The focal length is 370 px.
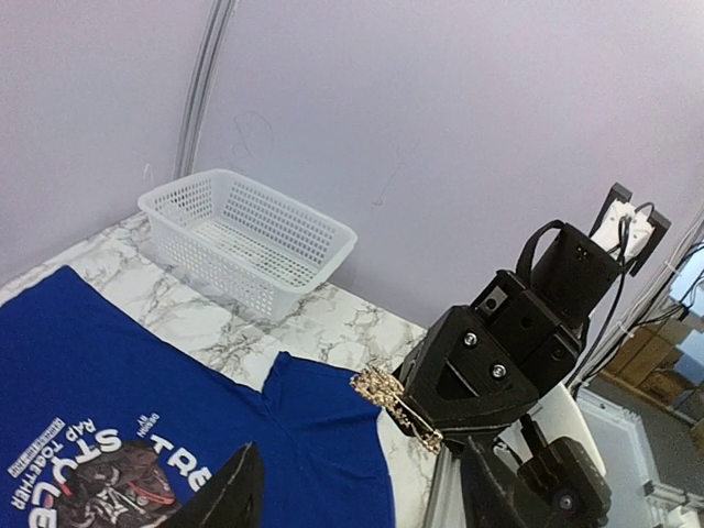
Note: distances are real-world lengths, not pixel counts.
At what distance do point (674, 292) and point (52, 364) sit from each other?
1040mm

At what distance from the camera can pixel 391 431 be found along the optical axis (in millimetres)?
491

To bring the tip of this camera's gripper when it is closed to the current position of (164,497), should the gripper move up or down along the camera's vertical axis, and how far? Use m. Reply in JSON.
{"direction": "down", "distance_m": 0.185}

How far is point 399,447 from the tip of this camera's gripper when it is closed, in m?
0.429

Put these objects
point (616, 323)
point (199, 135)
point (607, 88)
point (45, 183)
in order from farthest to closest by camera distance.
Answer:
point (199, 135) > point (616, 323) > point (607, 88) > point (45, 183)

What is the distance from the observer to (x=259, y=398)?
452 millimetres

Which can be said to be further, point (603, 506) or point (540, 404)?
point (540, 404)

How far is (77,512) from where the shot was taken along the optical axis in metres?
0.244

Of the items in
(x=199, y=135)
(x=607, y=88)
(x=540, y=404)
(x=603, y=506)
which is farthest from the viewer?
(x=199, y=135)

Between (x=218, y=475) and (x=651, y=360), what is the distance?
3192mm

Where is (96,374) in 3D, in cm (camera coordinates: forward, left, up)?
(37.9, 33.5, -13.1)

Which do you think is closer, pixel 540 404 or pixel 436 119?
pixel 540 404

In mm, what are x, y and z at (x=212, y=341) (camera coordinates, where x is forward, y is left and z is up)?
(509, 214, -103)

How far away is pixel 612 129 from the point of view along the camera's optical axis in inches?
19.62

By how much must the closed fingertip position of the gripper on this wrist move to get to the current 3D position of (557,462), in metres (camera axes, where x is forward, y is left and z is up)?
(0.058, -0.098, -0.042)

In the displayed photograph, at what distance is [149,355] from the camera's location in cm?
43.8

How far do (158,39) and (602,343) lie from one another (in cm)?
104.6

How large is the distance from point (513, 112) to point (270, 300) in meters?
0.500

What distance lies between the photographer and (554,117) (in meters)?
0.527

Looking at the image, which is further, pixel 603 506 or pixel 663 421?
pixel 663 421

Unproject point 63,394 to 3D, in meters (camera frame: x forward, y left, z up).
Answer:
(0.335, 0.360, -0.149)

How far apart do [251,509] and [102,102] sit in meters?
0.656

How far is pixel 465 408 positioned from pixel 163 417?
0.387 meters

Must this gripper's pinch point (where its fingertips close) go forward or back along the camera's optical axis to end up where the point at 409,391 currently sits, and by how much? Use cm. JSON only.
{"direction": "forward", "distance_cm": 3.9}

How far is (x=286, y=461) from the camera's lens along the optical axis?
15.60 inches

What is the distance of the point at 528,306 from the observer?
178 mm

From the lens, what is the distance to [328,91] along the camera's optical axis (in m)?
0.629
